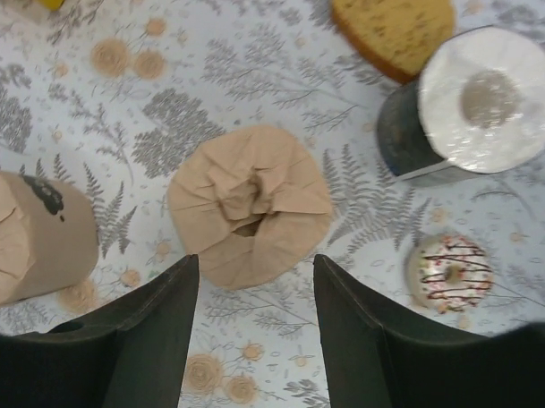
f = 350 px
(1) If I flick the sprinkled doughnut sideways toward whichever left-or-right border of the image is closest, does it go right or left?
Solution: Right
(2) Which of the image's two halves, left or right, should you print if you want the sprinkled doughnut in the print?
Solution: Right
